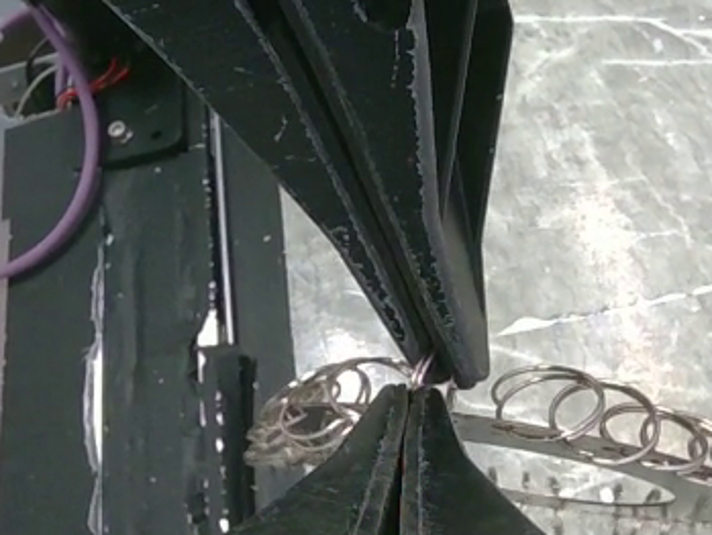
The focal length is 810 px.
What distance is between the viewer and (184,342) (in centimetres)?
41.9

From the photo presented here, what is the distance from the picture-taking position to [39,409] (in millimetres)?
421

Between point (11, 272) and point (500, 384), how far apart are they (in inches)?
10.75

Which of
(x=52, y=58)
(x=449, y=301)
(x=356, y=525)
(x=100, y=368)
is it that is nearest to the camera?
(x=356, y=525)

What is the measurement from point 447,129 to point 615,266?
257 mm

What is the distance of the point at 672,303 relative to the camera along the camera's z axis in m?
0.362

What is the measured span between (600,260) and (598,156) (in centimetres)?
5.9

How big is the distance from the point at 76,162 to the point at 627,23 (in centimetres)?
32.2

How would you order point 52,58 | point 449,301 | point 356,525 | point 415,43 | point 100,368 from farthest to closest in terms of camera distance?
point 52,58 → point 100,368 → point 449,301 → point 415,43 → point 356,525

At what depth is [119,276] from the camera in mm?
444

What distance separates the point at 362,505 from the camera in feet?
0.289

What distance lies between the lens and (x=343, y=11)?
113mm

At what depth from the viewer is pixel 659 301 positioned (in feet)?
1.194

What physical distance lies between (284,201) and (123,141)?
0.105m

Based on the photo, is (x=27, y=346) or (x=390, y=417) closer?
(x=390, y=417)

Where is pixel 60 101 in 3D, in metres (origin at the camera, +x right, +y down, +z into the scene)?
(-0.176, -0.099, 0.505)

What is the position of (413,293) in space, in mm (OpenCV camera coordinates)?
(10, 5, 144)

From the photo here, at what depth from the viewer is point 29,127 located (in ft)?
1.658

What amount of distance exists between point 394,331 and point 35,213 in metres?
0.379

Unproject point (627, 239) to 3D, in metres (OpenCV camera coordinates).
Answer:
(0.132, -0.013, 0.381)

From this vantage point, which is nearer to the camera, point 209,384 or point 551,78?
point 209,384

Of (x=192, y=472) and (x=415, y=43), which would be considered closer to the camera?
(x=415, y=43)

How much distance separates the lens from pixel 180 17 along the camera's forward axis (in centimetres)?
11.6
